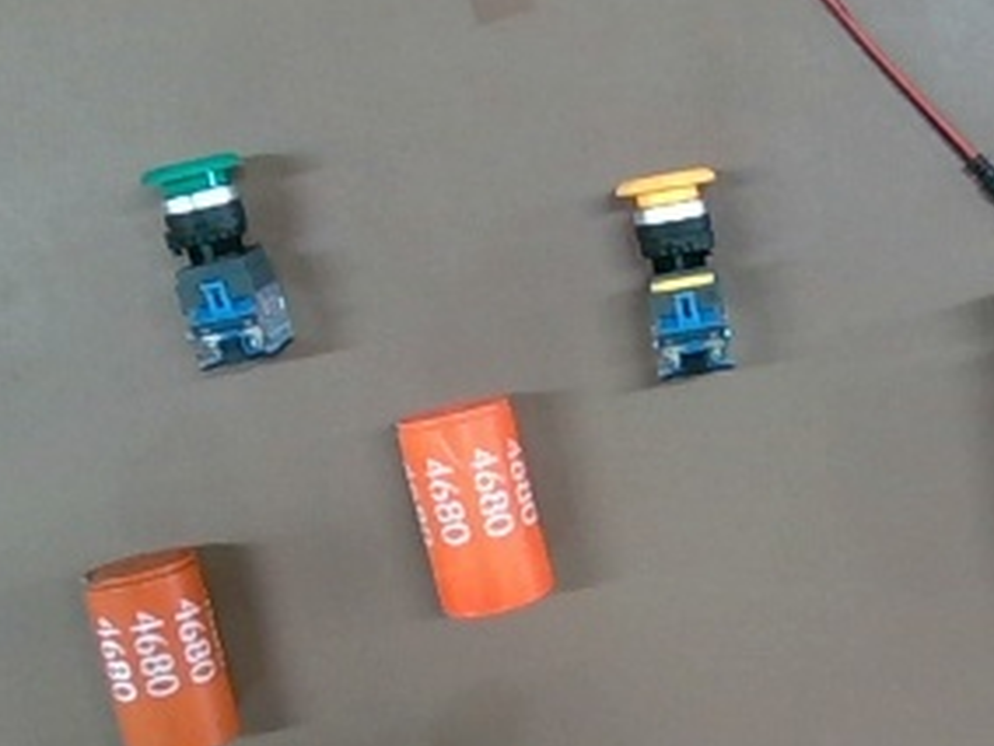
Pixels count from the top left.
Measured side to side, is the orange cylinder at (x=484, y=537) larger than 2.6 centimeters? True or false?
true
Roughly how long would you say the orange cylinder at (x=484, y=537) is? Round it. Tell me briefly.
Somewhere around 8 centimeters.
Depth estimate for the orange cylinder at (x=484, y=537), please. Round it. Tell me briefly.
The camera is 53 centimeters from the orange cylinder at (x=484, y=537).
